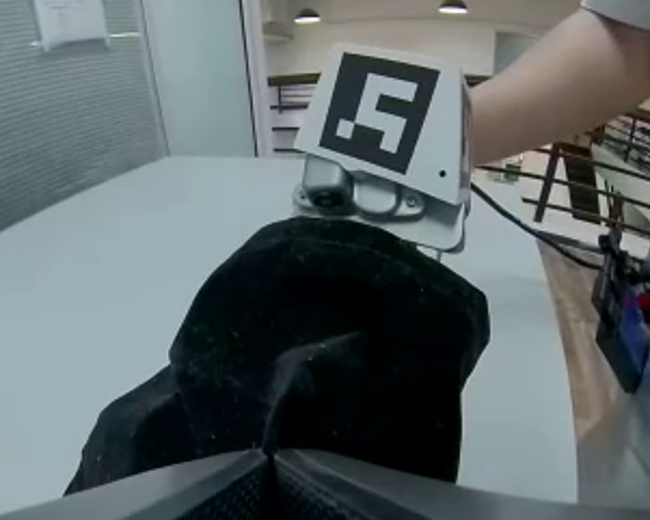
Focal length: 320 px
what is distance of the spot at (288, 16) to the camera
Its depth is about 3.573 metres.
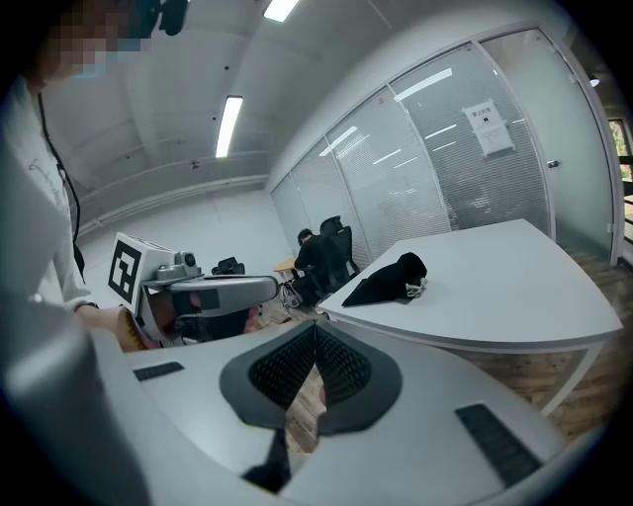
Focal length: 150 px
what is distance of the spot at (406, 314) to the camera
Its depth is about 0.397 metres.
